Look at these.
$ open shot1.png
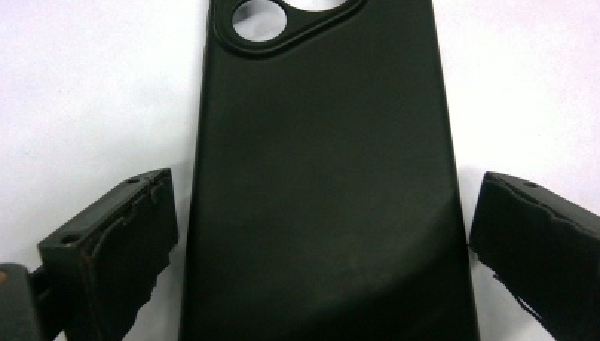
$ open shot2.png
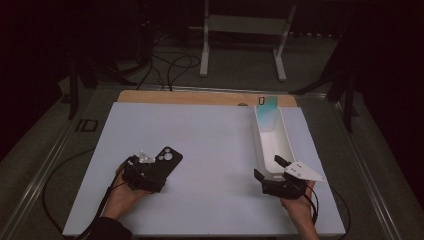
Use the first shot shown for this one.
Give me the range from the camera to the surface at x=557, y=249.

about 0.064 m

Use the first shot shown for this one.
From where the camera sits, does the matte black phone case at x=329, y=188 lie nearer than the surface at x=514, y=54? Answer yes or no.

yes

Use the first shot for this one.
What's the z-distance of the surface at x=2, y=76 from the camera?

about 0.110 m

